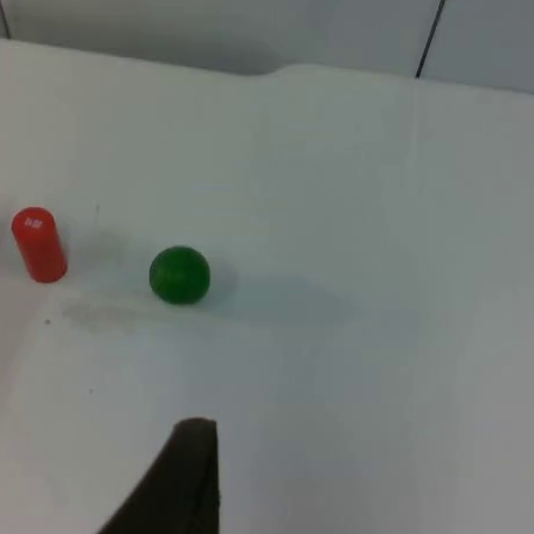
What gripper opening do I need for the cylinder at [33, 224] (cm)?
roughly 2.8cm
